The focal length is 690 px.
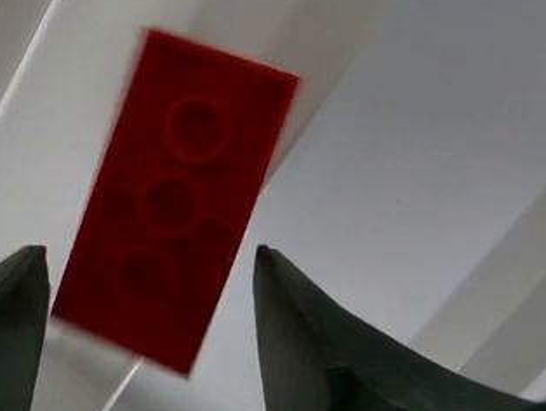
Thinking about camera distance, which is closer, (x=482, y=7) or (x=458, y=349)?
(x=482, y=7)

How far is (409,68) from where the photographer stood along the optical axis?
0.606 ft

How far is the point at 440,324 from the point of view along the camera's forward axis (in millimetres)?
205

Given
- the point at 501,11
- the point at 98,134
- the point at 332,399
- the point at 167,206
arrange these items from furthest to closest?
the point at 98,134
the point at 501,11
the point at 167,206
the point at 332,399

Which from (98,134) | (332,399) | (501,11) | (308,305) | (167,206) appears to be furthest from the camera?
(98,134)

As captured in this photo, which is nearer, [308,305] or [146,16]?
[308,305]

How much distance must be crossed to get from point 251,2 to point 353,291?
0.287 feet

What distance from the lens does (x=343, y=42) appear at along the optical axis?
0.604ft

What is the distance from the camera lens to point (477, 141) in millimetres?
188

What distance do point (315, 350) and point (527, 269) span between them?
121 millimetres

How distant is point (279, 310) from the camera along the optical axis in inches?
4.21

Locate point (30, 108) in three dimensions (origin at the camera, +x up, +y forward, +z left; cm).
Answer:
(2.9, 19.9, 7.4)

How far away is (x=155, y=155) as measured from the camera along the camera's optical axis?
13.2cm

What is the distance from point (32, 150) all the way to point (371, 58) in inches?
4.09

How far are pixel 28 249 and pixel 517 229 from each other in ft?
0.423

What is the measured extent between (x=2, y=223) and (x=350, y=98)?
116mm

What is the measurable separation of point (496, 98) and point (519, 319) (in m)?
0.063

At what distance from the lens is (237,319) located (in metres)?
0.212

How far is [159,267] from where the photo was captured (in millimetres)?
133

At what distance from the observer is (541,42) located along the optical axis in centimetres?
18.0

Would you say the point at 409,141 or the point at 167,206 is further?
the point at 409,141

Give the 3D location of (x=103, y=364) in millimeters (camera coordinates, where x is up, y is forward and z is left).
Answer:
(-52, 219, 55)

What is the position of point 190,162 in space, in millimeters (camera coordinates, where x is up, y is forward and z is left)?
(8, 131, 16)
